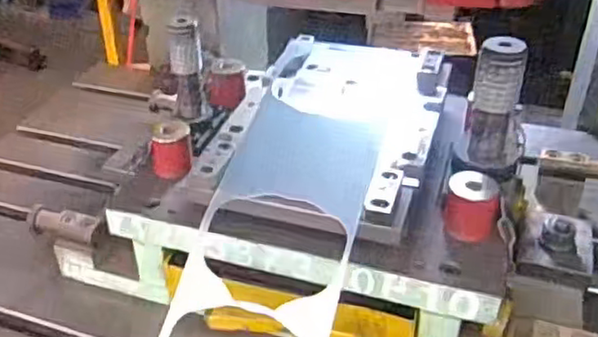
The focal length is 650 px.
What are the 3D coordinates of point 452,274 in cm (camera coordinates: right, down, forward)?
(15.1, 10.5, 66.4)

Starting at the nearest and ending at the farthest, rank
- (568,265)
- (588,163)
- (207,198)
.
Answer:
(207,198)
(568,265)
(588,163)

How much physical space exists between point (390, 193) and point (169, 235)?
256mm

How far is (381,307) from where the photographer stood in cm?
67.9

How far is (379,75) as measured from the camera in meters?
0.891

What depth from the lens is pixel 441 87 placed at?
2.858ft

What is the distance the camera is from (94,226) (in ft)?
2.676

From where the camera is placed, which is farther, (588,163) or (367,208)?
(588,163)

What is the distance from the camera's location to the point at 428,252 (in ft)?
2.249

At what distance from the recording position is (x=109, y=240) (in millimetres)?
812

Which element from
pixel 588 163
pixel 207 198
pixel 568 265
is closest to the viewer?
pixel 207 198

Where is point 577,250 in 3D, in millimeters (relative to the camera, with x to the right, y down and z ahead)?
(319, 95, 789)

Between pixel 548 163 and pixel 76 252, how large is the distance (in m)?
0.641

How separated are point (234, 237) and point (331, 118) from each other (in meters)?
0.201

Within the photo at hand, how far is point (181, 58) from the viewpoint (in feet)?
2.616

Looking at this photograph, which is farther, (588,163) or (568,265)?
(588,163)

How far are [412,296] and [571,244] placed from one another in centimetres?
23.1

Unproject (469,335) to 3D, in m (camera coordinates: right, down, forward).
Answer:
(0.183, 0.182, 0.731)

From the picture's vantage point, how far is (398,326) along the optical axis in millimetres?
684

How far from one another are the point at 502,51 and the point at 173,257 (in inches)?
16.53

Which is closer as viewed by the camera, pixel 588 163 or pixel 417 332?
pixel 417 332

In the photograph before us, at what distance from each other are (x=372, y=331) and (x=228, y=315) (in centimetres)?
15.3

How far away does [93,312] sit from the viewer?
2.685 ft
